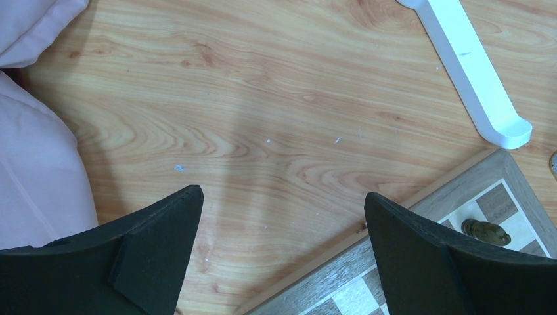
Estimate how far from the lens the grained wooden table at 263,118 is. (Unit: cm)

around 26.0cm

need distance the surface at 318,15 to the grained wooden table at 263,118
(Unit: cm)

around 11.3cm

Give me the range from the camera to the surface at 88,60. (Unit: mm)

around 248mm

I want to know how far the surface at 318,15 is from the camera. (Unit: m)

around 0.269m

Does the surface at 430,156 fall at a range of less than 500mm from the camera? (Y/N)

Y

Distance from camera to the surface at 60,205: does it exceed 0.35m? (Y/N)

N

